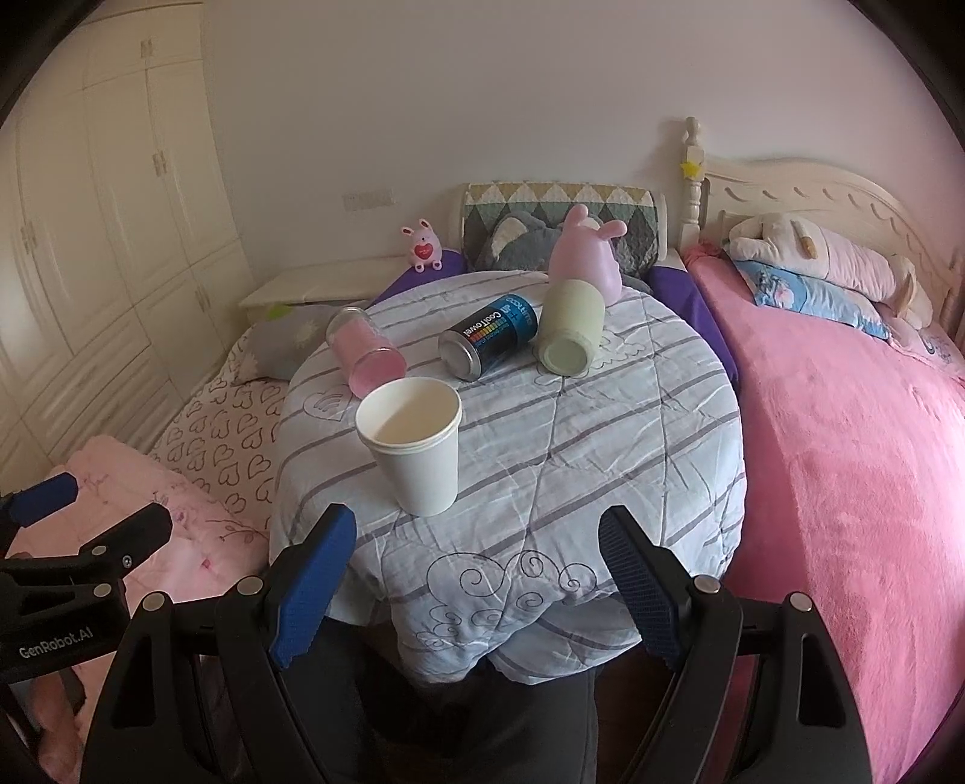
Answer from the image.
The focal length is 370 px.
If the white paper cup got shoved toward the pale green tumbler, would it move to the right from the camera's view?
a) yes b) no
Answer: a
If a point cloud filter discards everything nearer than a cutoff distance, which of the pale green tumbler or the white paper cup could survive while the other is cut?
a) the pale green tumbler b) the white paper cup
Answer: a
Which has fewer pixel columns between it and the image's right edge: the white paper cup or the pale green tumbler?
a) the pale green tumbler b) the white paper cup
Answer: a
